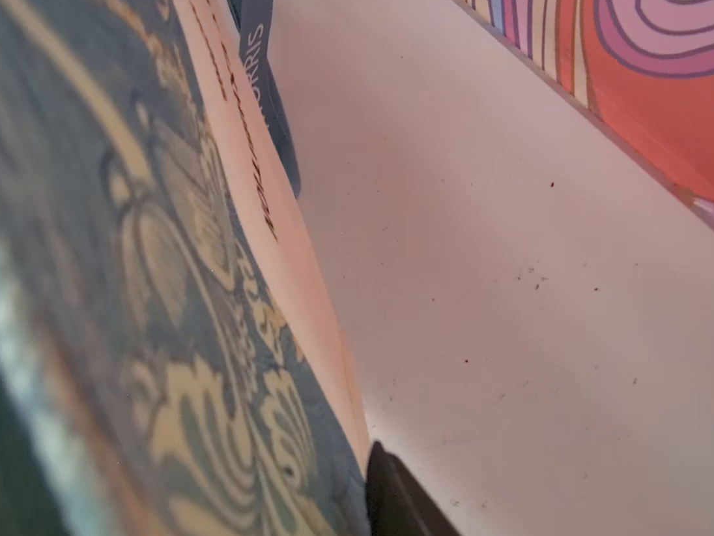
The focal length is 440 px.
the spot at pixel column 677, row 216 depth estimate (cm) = 50.6
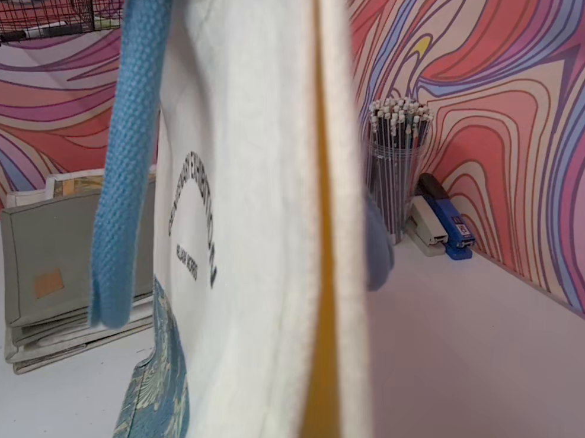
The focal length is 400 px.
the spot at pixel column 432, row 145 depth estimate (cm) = 69.4
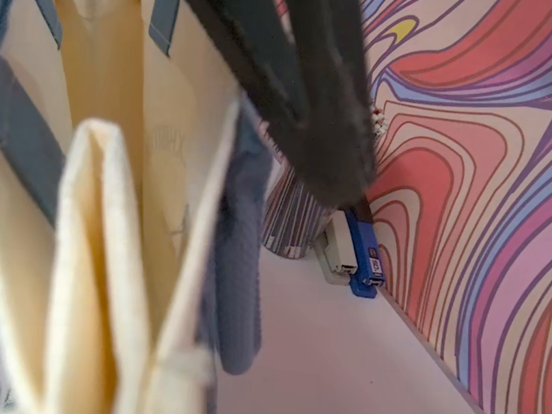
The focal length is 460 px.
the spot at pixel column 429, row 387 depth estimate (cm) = 57.4
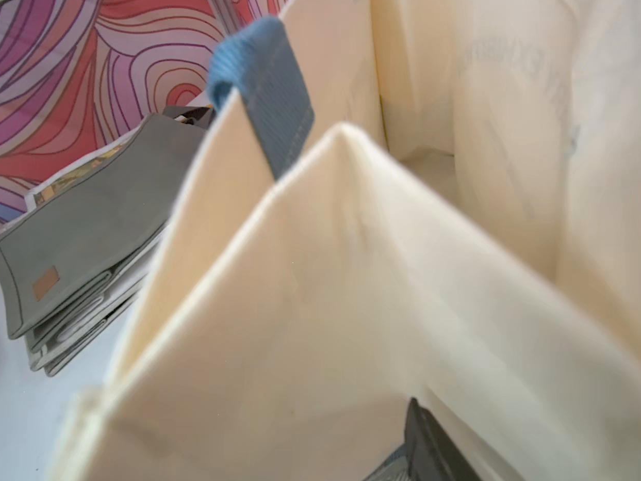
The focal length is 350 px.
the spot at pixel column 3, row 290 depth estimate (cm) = 43.5
